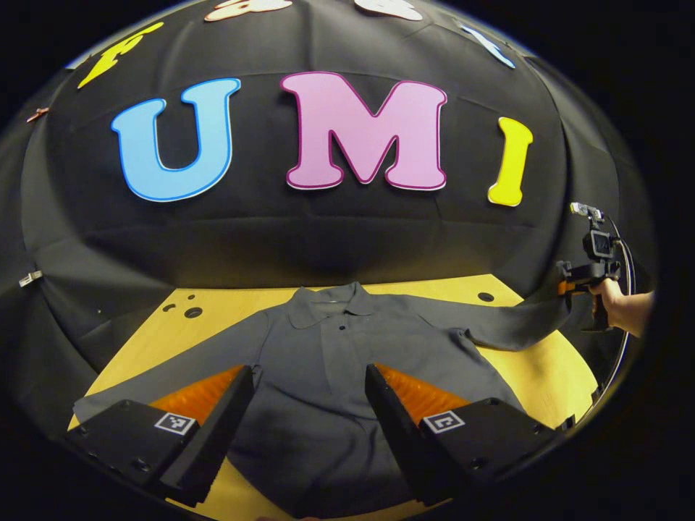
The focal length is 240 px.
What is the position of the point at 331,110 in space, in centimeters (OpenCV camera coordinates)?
(-1.6, -33.9, 37.1)

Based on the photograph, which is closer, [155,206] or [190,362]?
[190,362]

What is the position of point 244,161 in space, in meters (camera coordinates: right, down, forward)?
(-0.203, -0.235, 0.403)

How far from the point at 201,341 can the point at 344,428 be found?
1.197ft

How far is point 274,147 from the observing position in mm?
401

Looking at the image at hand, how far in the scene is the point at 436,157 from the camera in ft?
1.499

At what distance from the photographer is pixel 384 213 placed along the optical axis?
0.531 metres

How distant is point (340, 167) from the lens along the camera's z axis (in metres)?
0.446

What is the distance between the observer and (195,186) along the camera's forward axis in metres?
0.402

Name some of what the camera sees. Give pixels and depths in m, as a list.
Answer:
- wooden table [222, 303]: 0.554 m
- grey long-sleeved collared shirt [337, 362]: 0.387 m

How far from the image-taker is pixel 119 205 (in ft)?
1.201

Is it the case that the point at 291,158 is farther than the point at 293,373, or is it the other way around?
the point at 291,158

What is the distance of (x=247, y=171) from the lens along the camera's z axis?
417 mm

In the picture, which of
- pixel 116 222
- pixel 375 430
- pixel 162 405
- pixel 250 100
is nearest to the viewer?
pixel 162 405

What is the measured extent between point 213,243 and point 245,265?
4.41 inches

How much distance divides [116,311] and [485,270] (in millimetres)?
1269

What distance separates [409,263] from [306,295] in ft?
1.001

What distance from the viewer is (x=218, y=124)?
0.342 metres
